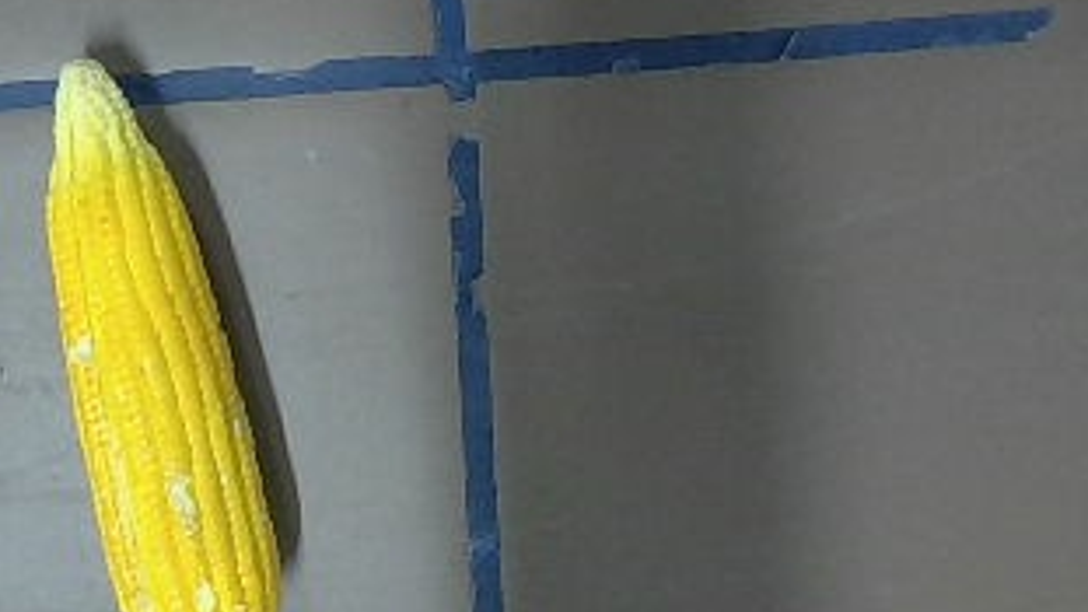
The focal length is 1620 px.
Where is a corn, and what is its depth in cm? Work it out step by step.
Pixel: (166, 435)
Edge pixels: (72, 374), (226, 341)
Span in pixels = √((226 − 72)² + (374 − 341)²) = 157 px
Real span ≈ 4.8 cm
Depth = focal length × real span ÷ span in pixels = 1620 × 4.8 ÷ 157 = 49.5 cm
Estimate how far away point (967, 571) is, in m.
0.531
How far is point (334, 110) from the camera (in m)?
0.506
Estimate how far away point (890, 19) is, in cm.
50.0
